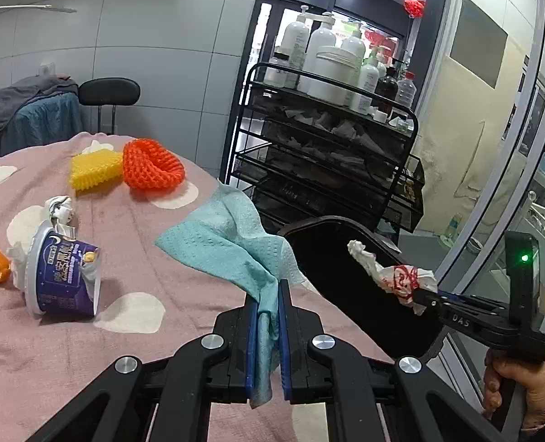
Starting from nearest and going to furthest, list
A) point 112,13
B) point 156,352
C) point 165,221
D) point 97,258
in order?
point 156,352 < point 97,258 < point 165,221 < point 112,13

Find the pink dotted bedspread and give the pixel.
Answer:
[40, 358]

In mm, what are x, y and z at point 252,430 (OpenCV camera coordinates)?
(-12, 124, 130)

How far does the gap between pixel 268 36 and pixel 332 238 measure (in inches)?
158.23

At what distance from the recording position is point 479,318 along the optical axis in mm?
179

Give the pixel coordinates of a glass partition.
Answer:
(540, 140)

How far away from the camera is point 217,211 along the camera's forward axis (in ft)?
0.469

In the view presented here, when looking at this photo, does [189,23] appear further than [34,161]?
Yes

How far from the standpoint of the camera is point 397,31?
3627 mm

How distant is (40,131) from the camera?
695 mm

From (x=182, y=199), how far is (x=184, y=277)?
0.119 meters

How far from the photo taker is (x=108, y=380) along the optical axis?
5.3 centimetres

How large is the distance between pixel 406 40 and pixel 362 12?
956 mm

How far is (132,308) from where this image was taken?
217 millimetres

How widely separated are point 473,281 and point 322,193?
83.7cm

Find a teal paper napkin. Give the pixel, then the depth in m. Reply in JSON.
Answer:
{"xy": [231, 240], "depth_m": 0.127}

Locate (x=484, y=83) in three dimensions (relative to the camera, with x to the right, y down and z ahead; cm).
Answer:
(142.6, -91.3, 129.1)

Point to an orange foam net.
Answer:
(152, 165)

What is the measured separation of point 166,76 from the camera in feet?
3.680

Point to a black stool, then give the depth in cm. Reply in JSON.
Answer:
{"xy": [108, 92], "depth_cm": 100.0}

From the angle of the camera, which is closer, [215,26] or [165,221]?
[165,221]

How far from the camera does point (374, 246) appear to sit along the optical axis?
493 mm

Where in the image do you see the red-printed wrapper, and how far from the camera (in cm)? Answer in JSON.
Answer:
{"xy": [395, 276], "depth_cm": 30.6}
